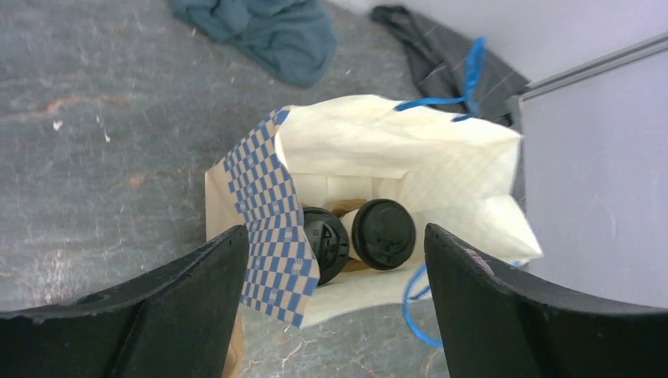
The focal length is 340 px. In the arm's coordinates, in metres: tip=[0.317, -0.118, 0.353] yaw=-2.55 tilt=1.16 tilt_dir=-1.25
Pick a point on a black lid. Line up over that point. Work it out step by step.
Black lid: at (384, 226)
Where the gripper would land: (198, 249)
Gap right in the picture ~ 0.189 m
Gap up in the picture ~ 0.027 m
Picture right, in the arm's axes = (cos(yaw), sin(yaw)) = (cos(-2.55), sin(-2.55)) = (-0.830, -0.558)
Picture up, in the arm's axes = (-sin(yaw), cos(yaw)) = (0.558, -0.830)
Move = gap right * picture right + gap up * picture up = 0.189 * (-0.830, -0.558) + 0.027 * (0.558, -0.830) = (-0.142, -0.128) m
Target = tip + move = (0.317, -0.118) + (-0.142, -0.128) = (0.175, -0.246) m
Length of the move = sqrt((-0.142)**2 + (-0.128)**2) = 0.191 m
Already lined up (within 0.02 m)? 0.191 >= 0.02, so no
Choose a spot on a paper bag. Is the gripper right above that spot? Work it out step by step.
Paper bag: at (354, 149)
Where the gripper would land: (198, 249)
Gap right in the picture ~ 0.137 m
Gap up in the picture ~ 0.114 m
Picture right, in the arm's axes = (cos(yaw), sin(yaw)) = (cos(-2.55), sin(-2.55)) = (-0.830, -0.558)
Picture up, in the arm's axes = (-sin(yaw), cos(yaw)) = (0.558, -0.830)
Move = gap right * picture right + gap up * picture up = 0.137 * (-0.830, -0.558) + 0.114 * (0.558, -0.830) = (-0.050, -0.171) m
Target = tip + move = (0.317, -0.118) + (-0.050, -0.171) = (0.267, -0.289) m
Length of the move = sqrt((-0.050)**2 + (-0.171)**2) = 0.178 m
Lined up (within 0.02 m)? 0.178 >= 0.02, so no
